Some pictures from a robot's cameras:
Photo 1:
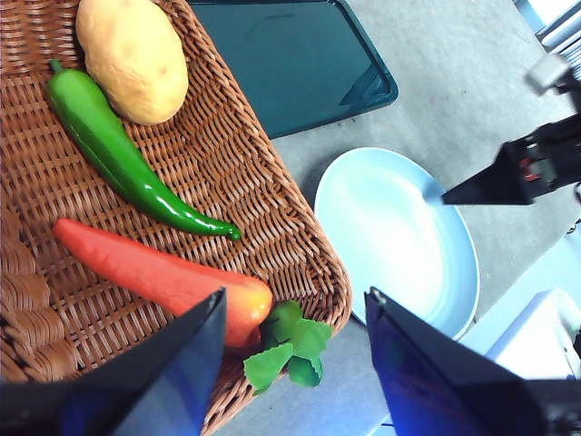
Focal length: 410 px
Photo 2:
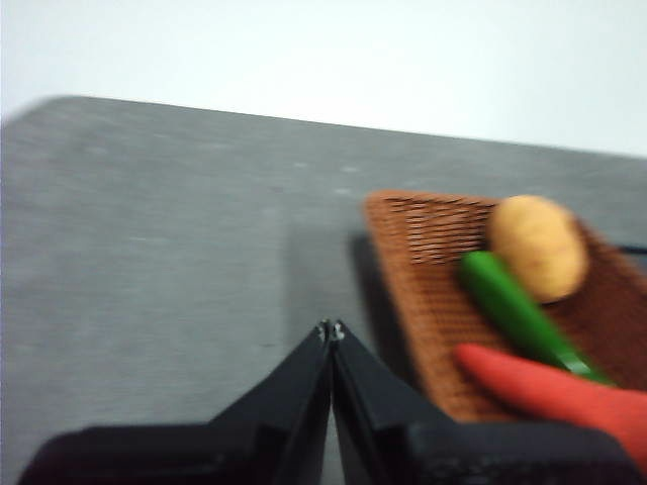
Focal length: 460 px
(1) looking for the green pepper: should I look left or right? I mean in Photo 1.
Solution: Left.
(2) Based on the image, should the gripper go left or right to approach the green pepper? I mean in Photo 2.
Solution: Right.
